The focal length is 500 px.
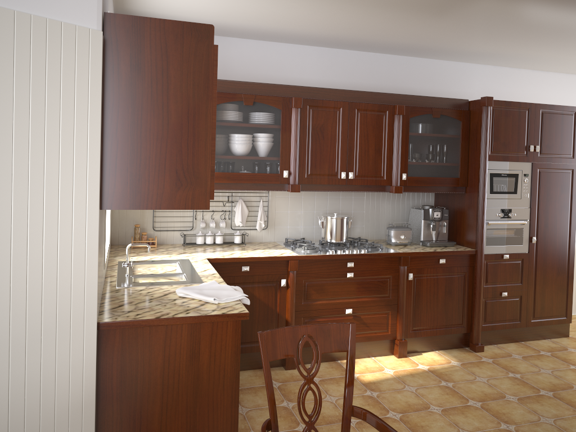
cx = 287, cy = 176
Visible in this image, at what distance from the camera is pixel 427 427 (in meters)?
2.80

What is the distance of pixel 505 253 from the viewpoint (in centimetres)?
412

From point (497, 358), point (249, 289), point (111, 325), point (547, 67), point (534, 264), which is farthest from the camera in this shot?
point (547, 67)

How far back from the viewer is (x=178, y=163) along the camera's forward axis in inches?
81.2

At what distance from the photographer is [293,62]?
4100 mm

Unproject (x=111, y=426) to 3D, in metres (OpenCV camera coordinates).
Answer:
(-0.71, 1.01, 2.00)

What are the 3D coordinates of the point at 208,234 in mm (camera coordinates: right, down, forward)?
(-611, 446, 3817)

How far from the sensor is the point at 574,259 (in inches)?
171

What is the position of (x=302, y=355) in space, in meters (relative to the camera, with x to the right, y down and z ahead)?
(0.11, 1.31, 3.62)

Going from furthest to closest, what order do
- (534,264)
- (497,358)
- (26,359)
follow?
(534,264), (497,358), (26,359)

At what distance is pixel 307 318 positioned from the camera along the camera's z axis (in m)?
3.60

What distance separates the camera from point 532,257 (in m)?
4.21

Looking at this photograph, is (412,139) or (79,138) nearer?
(79,138)

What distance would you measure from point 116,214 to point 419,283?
2376 millimetres

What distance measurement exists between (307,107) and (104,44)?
191 cm

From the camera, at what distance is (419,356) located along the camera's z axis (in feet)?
12.6

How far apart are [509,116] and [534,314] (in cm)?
170

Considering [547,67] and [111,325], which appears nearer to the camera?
[111,325]

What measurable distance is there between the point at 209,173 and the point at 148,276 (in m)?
0.97

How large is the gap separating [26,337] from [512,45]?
382 centimetres

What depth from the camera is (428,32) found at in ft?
11.9

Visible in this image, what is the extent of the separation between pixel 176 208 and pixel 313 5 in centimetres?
169

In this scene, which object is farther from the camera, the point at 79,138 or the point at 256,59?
the point at 256,59
